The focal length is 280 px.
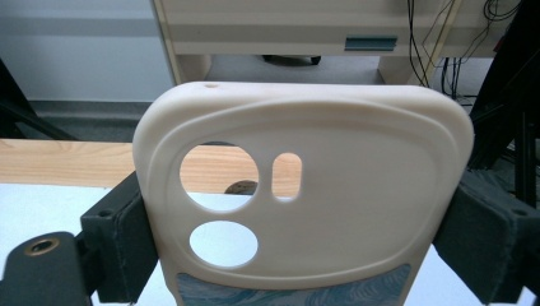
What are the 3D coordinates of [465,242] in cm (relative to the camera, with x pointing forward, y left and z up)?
(7.1, -5.1, -2.3)

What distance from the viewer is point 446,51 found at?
1186mm

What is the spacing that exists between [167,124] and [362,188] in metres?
0.050

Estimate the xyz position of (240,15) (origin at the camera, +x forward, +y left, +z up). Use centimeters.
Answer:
(116.3, 12.3, 57.6)

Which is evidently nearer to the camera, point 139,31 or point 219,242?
point 219,242

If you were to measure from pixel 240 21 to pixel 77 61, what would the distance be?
0.824 m

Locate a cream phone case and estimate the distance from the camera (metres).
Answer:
(306, 191), 0.071 metres

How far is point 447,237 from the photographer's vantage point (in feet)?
0.254

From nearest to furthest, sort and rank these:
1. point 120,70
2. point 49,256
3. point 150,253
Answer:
point 49,256 → point 150,253 → point 120,70

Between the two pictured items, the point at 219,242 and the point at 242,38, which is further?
the point at 242,38

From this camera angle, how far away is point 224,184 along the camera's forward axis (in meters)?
0.324

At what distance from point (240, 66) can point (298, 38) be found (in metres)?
0.755

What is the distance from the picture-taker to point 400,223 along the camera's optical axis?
0.075 m

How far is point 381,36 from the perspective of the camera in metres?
1.173

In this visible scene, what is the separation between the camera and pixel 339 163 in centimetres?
6.7

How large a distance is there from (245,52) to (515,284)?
132.4 cm

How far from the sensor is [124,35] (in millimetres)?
1220

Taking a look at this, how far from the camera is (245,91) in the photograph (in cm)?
6.2
